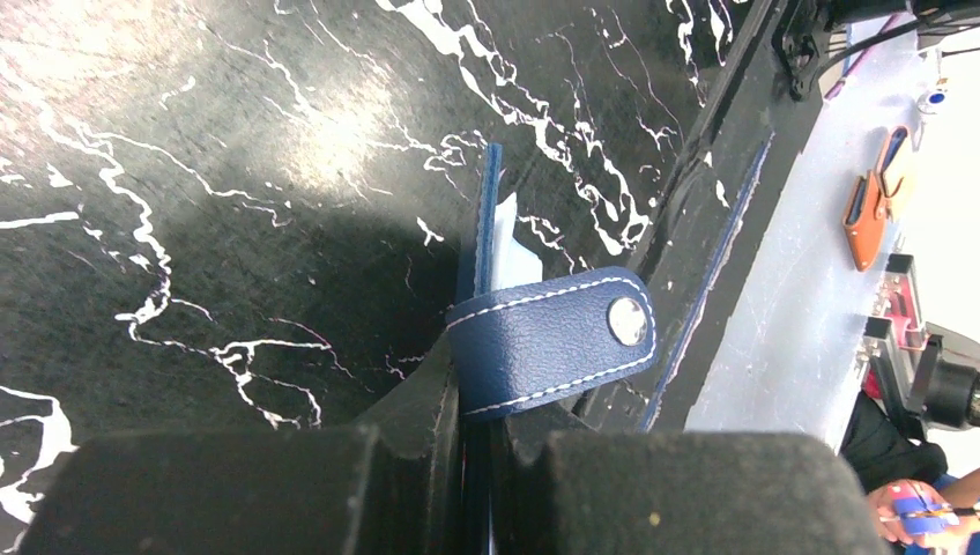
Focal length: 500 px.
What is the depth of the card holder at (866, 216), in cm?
58.3
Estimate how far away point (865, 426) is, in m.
0.85
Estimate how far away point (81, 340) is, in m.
0.14
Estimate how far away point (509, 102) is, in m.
0.23
